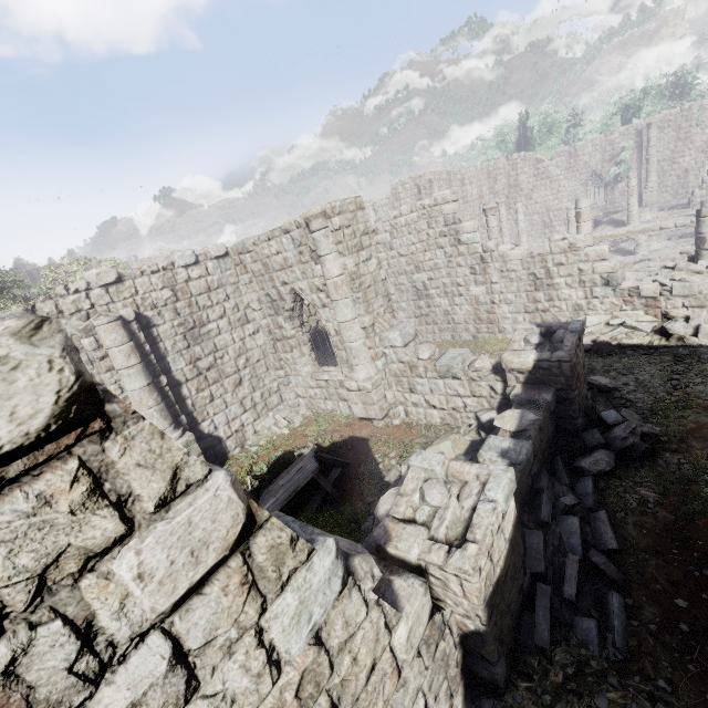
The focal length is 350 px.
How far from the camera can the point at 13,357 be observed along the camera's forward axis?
124 centimetres

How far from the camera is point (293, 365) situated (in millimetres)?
13047

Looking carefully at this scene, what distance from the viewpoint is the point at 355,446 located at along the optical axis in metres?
10.3

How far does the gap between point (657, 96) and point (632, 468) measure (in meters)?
49.9

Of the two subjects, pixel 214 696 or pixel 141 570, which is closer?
pixel 141 570

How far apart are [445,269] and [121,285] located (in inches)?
458

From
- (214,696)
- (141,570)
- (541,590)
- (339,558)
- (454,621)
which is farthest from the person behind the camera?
(541,590)

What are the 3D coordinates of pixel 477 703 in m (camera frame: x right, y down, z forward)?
(1.47, 4.16, 4.21)

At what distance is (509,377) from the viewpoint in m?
7.82

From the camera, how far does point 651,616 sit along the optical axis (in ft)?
14.7

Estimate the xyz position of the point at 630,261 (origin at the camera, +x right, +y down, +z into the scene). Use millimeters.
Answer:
(11659, -3902, 14953)

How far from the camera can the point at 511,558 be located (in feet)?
14.3

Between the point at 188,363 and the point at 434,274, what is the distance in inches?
408

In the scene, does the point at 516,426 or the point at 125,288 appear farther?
the point at 125,288

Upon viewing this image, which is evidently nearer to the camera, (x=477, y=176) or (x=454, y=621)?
(x=454, y=621)

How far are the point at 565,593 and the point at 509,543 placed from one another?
150 cm

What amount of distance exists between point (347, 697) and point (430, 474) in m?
2.59

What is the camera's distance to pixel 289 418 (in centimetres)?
1326

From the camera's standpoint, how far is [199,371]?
37.2 feet

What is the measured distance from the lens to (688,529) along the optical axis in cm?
533

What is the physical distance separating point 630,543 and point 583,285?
912cm

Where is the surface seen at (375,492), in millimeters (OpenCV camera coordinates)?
(493, 3174, 8094)

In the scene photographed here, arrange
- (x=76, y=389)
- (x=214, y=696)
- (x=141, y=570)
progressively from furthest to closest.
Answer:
(x=214, y=696) > (x=141, y=570) > (x=76, y=389)
